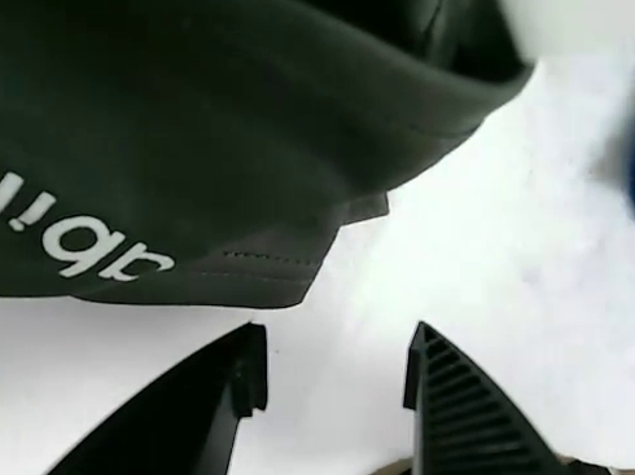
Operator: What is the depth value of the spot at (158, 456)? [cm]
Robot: Roughly 9.0 centimetres.
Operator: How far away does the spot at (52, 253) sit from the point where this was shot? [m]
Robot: Roughly 0.110 metres.
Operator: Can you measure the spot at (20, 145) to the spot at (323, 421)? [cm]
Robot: Roughly 13.8 centimetres.
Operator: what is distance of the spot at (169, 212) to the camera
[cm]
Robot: Roughly 11.0 centimetres.
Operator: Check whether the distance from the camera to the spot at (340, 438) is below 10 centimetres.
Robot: No.
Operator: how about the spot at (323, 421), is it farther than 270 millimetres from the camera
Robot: No.
